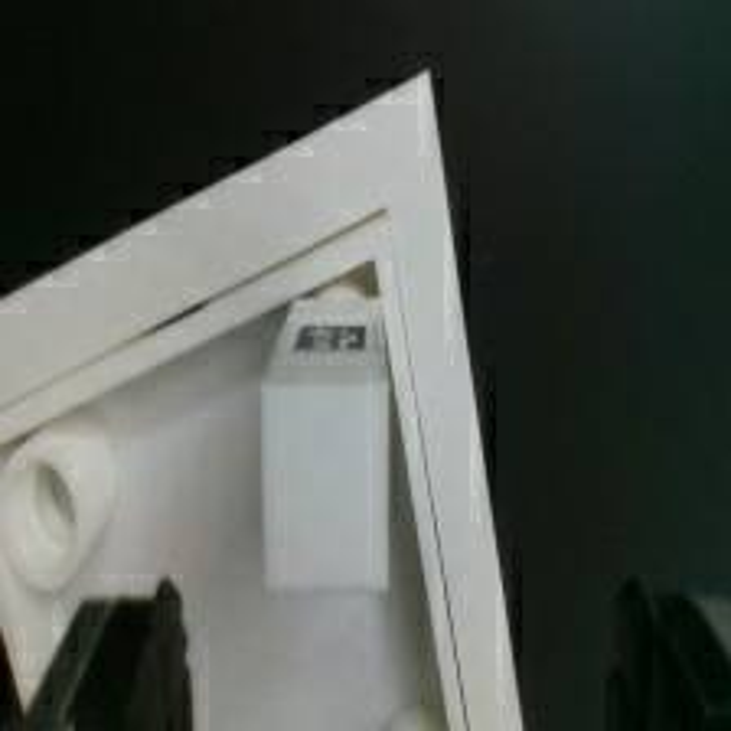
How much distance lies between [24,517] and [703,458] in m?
0.273

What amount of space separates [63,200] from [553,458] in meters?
0.205

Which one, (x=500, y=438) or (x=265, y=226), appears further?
(x=500, y=438)

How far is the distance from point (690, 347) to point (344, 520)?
0.164 m

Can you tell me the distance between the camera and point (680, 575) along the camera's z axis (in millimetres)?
224

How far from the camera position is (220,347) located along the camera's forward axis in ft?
0.682

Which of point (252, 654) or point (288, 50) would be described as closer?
point (288, 50)

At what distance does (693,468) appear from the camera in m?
0.217

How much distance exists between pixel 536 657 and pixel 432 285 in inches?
4.54

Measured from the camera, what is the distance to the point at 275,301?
0.179 m

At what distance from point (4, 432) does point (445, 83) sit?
0.581ft

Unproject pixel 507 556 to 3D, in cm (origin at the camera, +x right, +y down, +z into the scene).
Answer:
(5.9, 4.8, 22.2)

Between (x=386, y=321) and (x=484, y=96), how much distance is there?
64 millimetres

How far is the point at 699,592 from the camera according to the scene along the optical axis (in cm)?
22.4

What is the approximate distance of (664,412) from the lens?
8.42 inches

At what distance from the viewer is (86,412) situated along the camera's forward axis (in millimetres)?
209

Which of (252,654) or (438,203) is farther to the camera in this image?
(252,654)

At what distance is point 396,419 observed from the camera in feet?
0.689

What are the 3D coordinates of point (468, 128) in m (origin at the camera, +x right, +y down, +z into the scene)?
(0.037, -0.050, 0.198)

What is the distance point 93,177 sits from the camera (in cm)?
20.1

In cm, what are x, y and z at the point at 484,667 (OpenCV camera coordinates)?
(4.3, 6.6, 19.7)
